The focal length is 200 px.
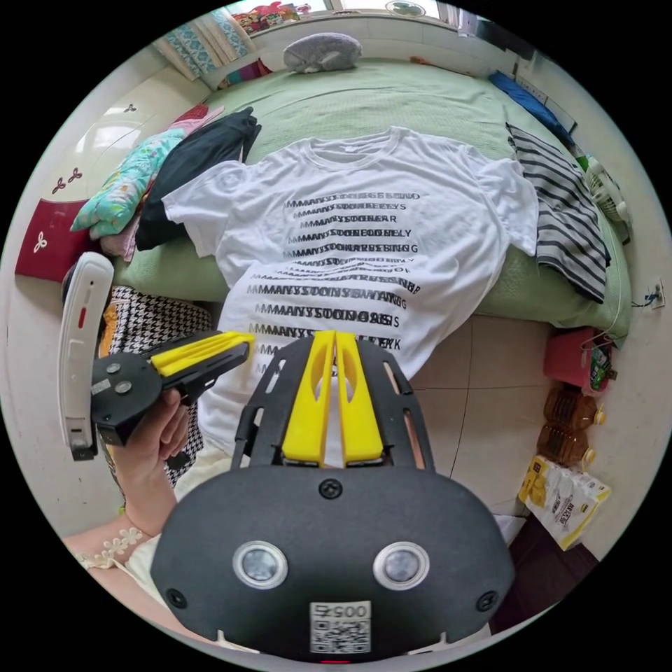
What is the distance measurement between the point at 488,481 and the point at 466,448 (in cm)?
28.6

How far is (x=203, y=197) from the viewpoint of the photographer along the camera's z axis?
0.293 meters

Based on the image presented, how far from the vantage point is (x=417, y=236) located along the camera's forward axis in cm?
28.0

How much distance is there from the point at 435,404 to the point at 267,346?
2.320 feet

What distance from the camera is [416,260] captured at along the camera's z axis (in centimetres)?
28.4

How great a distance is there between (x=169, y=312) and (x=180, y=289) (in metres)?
0.260

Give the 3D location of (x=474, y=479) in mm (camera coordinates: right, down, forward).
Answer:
(654, 673, 643)

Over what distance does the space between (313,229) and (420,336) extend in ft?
0.841

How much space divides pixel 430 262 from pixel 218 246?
1.362ft

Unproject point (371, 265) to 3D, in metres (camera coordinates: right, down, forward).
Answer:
(0.051, -0.109, 0.281)

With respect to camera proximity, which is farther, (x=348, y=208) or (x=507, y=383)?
(x=507, y=383)

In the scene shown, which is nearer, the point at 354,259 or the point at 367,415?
the point at 367,415

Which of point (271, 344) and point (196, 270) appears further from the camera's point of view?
point (196, 270)

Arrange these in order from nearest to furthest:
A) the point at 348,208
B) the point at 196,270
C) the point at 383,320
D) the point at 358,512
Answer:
the point at 358,512, the point at 383,320, the point at 348,208, the point at 196,270

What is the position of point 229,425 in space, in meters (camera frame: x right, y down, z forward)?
(-0.182, 0.148, 0.280)

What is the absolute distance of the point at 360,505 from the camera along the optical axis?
1.58 inches

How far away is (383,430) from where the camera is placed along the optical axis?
6.5 centimetres

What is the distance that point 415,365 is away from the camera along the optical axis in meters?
0.293

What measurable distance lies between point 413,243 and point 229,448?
1.526 feet

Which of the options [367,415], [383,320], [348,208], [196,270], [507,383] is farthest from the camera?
[507,383]

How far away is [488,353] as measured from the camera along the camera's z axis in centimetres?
67.4

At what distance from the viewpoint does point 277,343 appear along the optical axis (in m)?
0.267

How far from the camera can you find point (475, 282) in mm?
275
